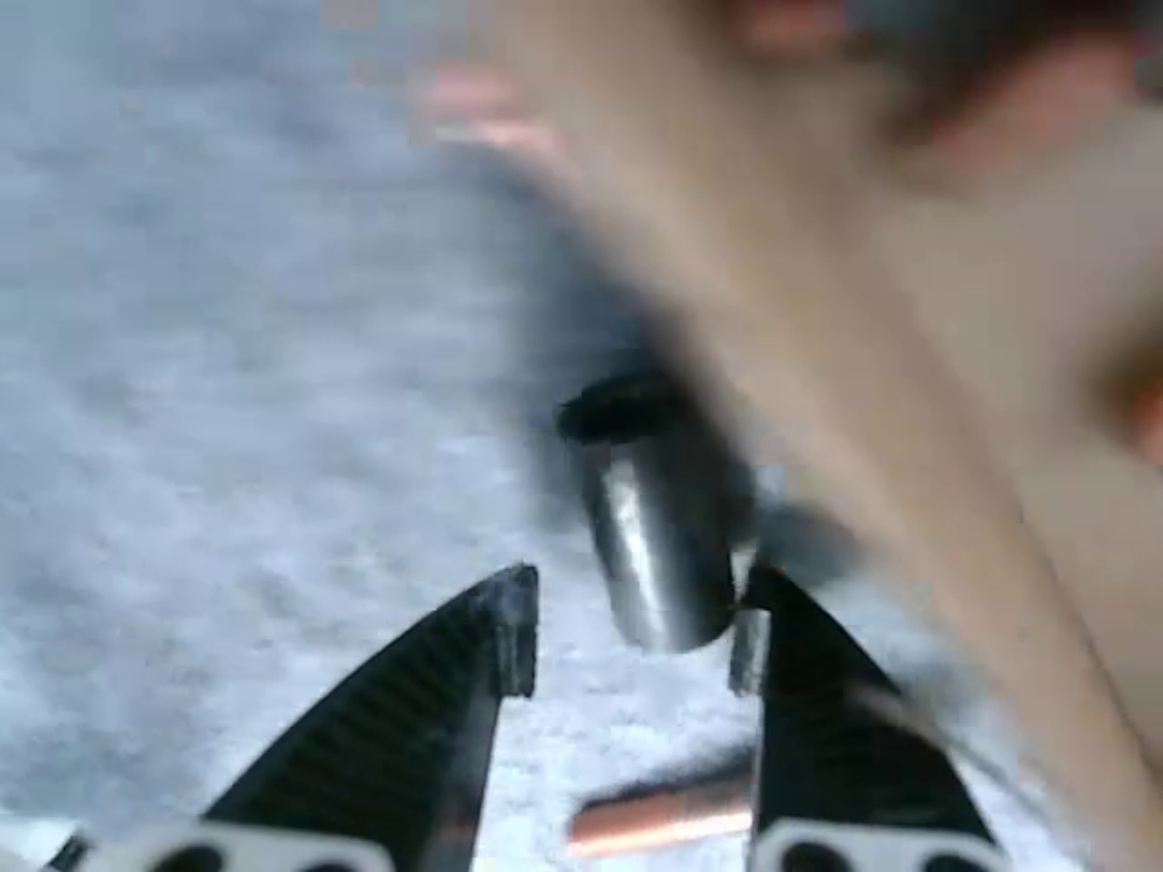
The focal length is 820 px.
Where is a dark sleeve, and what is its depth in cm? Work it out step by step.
Location: (653, 527)
Edges: (622, 378), (703, 646)
Span in the image = sqrt((703 - 622)**2 + (646 - 378)**2) = 280 px
Physical span ~ 3.8 cm
Depth = focal length * physical span / span in the image = 820 * 3.8 / 280 = 11.1 cm
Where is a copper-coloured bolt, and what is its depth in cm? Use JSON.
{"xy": [658, 818], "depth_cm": 15.5}
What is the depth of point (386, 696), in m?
0.10
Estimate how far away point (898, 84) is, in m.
0.08
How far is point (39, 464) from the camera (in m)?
0.13
